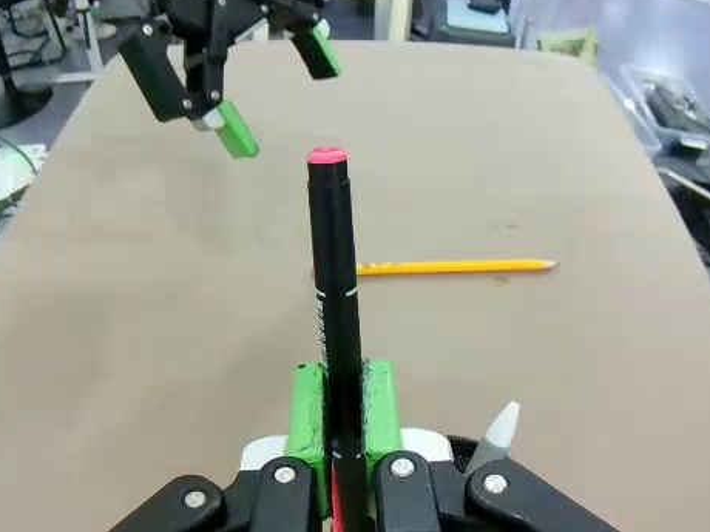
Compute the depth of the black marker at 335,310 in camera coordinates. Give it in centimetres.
12.2 centimetres.
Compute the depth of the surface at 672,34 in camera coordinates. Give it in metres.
2.916 metres.
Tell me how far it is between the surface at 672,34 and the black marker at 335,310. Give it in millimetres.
3733 millimetres.
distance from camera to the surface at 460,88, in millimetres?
563 millimetres.
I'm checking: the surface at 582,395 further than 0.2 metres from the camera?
Yes.
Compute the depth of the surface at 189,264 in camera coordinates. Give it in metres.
0.391 metres.
